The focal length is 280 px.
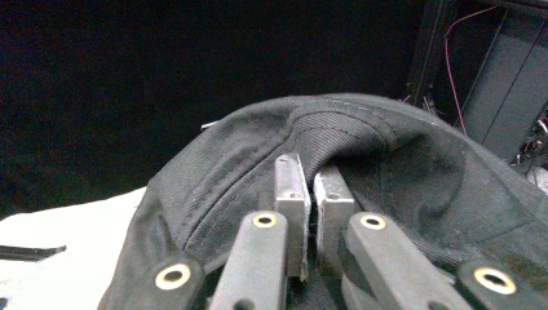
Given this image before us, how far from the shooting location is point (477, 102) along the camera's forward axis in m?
1.200

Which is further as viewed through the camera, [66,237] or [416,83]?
[416,83]

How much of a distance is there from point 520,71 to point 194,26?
1.167 metres

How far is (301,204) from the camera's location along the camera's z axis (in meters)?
0.079

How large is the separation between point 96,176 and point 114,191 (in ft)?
0.333

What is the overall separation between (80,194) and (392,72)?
1418 mm

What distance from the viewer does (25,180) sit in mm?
972

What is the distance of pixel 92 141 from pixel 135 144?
0.133m

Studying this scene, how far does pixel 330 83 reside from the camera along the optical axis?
119.1 cm

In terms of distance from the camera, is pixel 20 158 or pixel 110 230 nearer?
pixel 20 158

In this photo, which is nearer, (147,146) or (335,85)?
(147,146)

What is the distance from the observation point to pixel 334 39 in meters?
1.076

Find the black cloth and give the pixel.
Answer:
(388, 155)

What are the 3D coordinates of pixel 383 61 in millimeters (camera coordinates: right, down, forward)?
(483, -412, 1233)

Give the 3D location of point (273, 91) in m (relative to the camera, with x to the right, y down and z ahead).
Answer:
(-0.001, -0.250, 1.103)

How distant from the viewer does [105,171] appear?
41.37 inches

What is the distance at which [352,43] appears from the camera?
112.0cm

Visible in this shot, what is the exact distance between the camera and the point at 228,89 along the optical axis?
3.365ft
